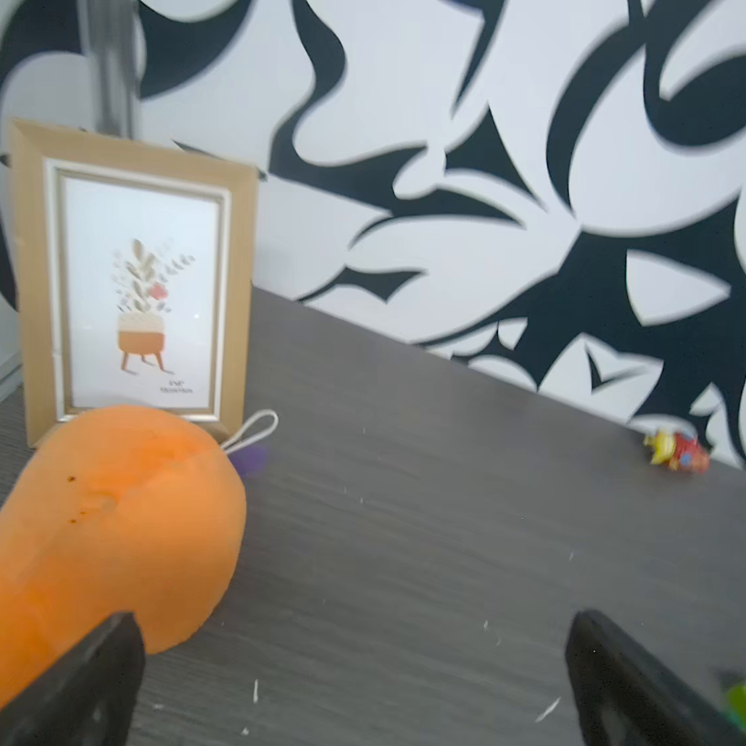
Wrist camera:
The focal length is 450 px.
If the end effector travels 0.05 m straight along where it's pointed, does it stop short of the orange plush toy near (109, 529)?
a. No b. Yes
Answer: b.
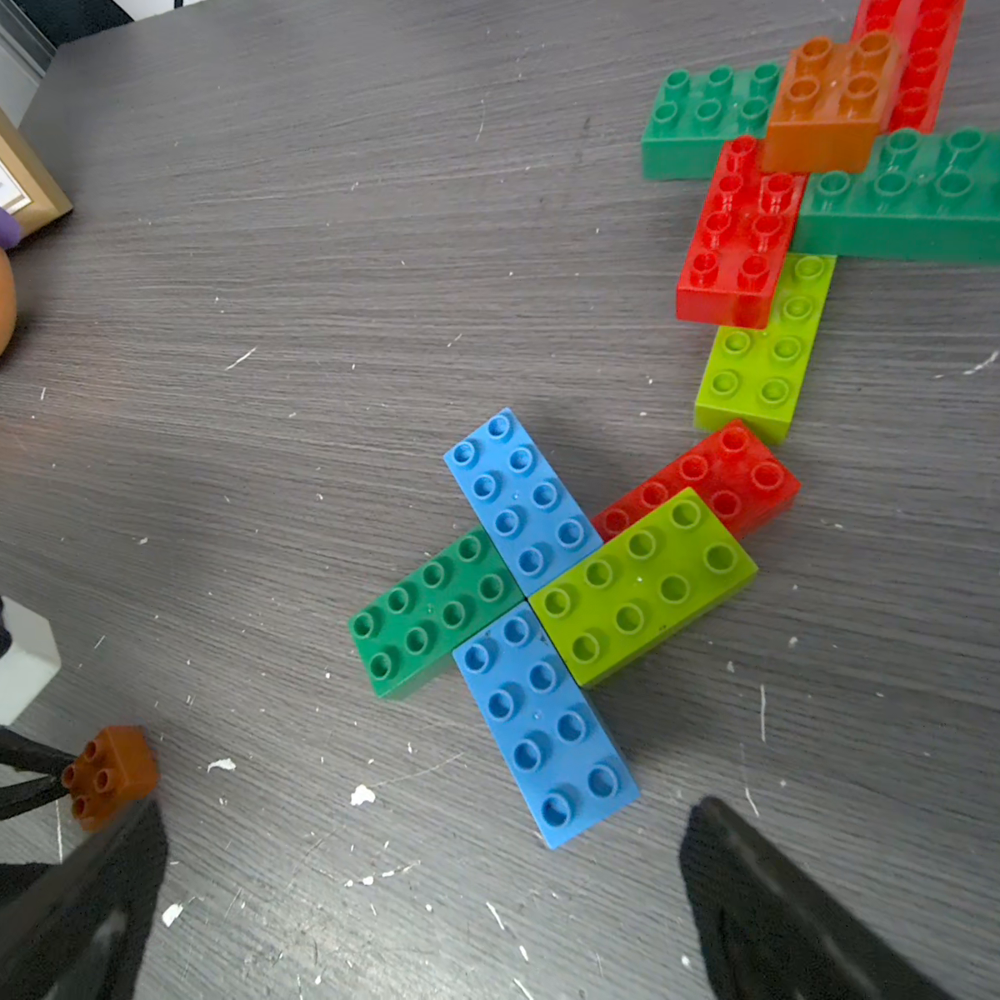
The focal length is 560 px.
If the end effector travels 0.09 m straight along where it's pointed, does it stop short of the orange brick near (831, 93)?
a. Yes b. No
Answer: a.
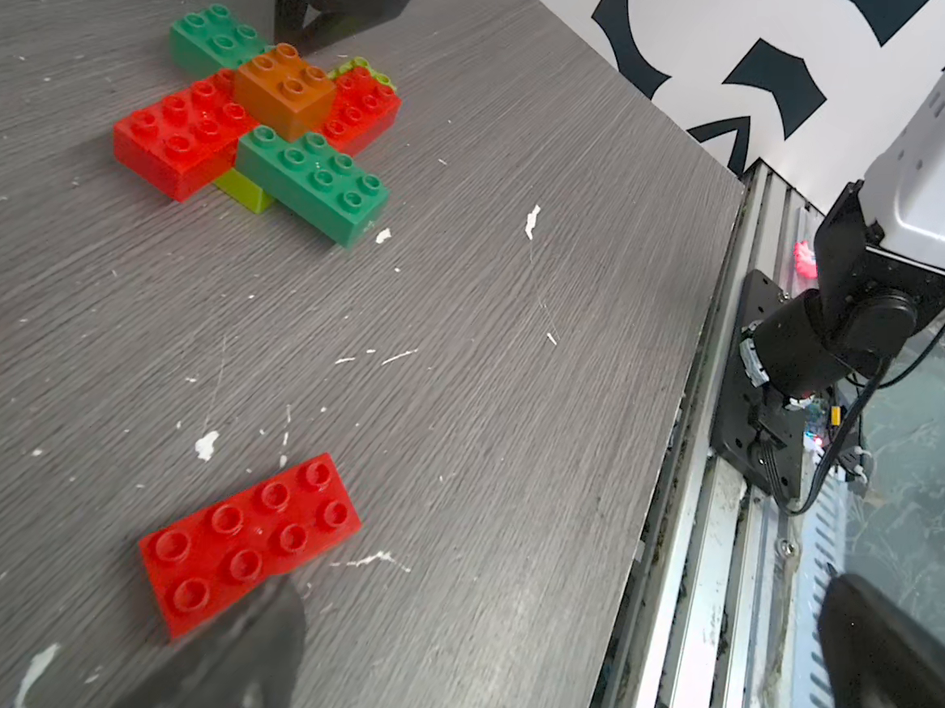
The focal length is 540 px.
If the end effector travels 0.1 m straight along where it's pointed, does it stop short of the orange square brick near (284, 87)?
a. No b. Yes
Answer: b.
